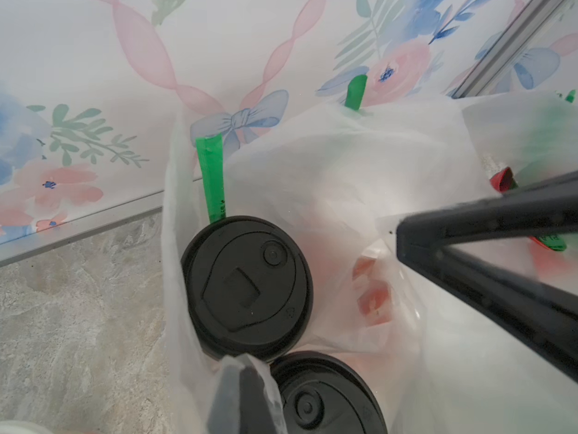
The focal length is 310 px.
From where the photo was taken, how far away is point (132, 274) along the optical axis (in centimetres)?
35.0

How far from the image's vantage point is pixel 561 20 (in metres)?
0.548

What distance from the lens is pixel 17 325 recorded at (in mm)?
296

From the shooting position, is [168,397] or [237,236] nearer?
[237,236]

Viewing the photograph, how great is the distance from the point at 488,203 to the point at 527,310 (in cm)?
3.3

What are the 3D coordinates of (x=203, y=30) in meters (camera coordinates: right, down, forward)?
(-0.082, -0.164, 0.276)

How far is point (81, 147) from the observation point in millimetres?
298

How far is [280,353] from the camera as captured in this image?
182 mm

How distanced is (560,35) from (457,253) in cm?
63.4

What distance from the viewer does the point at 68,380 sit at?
29.1cm

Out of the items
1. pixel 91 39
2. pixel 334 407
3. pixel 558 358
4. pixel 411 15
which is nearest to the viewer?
pixel 558 358

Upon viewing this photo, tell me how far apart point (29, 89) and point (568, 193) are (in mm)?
334

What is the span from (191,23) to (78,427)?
1.215ft

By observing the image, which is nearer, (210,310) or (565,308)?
(565,308)

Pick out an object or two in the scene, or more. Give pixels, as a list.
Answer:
- green straw (212, 191)

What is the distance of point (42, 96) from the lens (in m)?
0.237

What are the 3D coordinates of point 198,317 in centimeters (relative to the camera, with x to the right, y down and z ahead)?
(-5.4, 5.5, 17.8)

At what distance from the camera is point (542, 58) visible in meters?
0.584
